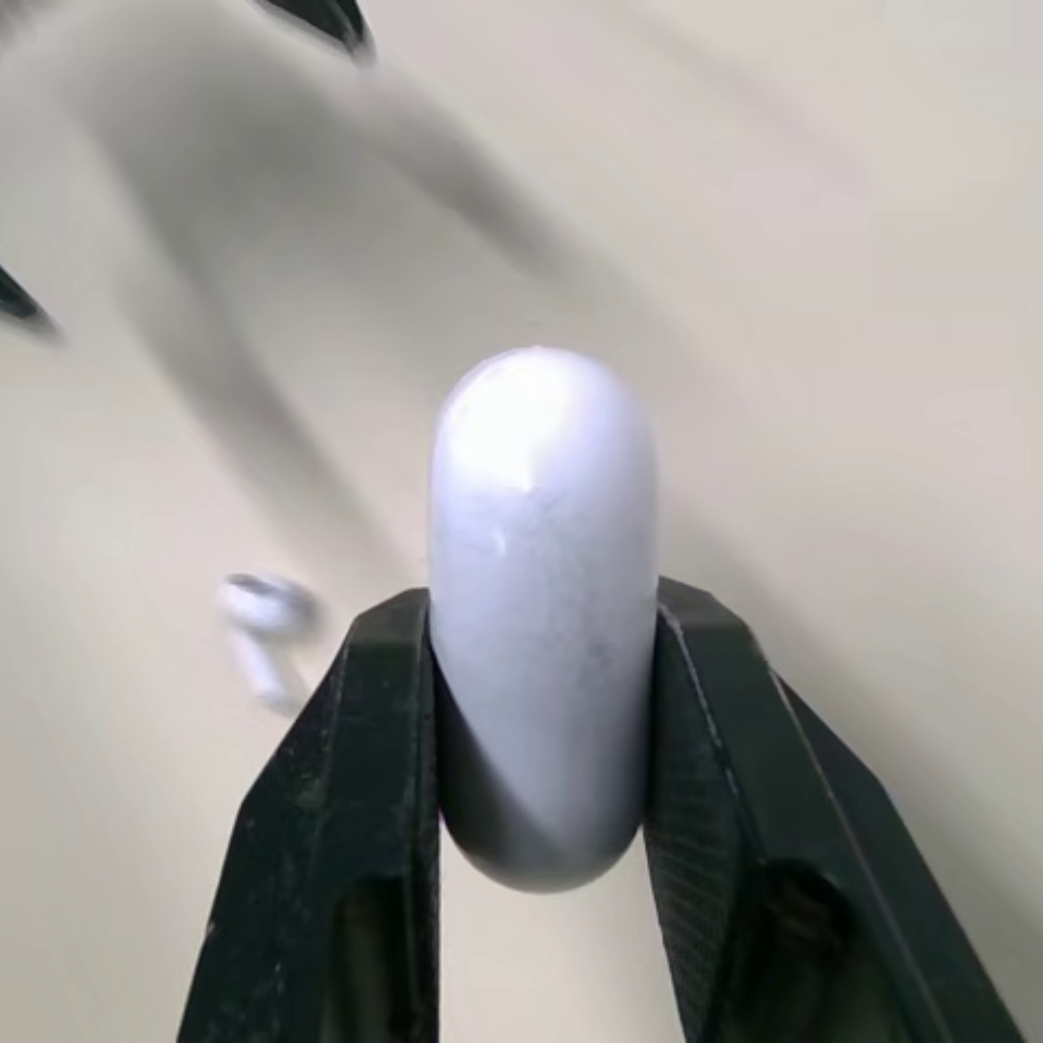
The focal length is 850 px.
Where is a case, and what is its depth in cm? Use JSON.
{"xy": [542, 585], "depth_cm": 7.0}
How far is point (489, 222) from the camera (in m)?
0.223
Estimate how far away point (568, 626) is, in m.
0.070
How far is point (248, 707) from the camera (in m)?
0.192
